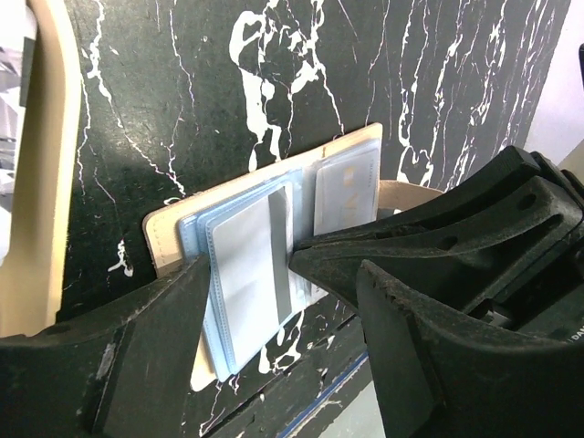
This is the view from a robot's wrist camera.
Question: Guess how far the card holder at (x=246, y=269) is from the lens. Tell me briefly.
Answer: 172 mm or so.

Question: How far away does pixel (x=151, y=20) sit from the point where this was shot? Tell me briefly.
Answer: Pixel (x=151, y=20) sits about 112 mm away.

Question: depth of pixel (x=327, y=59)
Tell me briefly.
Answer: Close to 174 mm.

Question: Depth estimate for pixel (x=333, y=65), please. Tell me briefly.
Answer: Somewhere near 179 mm.

